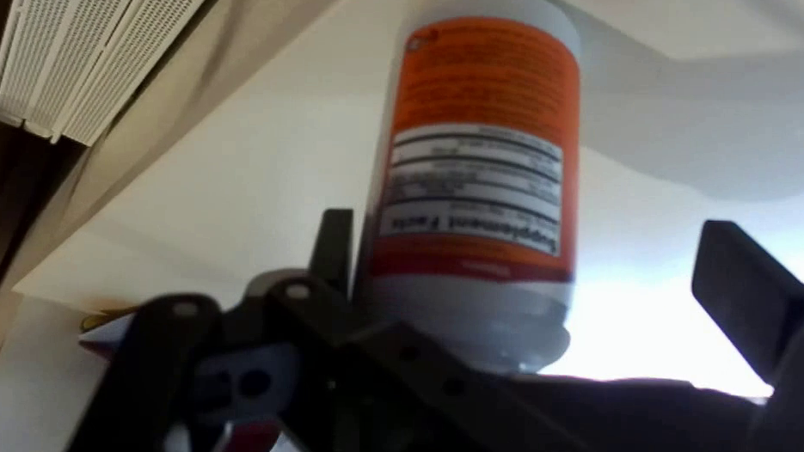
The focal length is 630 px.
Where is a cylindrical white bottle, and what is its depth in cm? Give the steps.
Location: (473, 198)
Opposite edges: (376, 168), (577, 184)
Size in pixels = sqrt((577 - 376)**2 + (184 - 168)**2) = 202 px
Physical size ~ 4.7 cm
Depth = focal length * physical size / size in pixels = 630 * 4.7 / 202 = 14.7 cm
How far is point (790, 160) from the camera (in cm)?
20.4
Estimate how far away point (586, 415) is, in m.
0.09
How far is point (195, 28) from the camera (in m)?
0.52
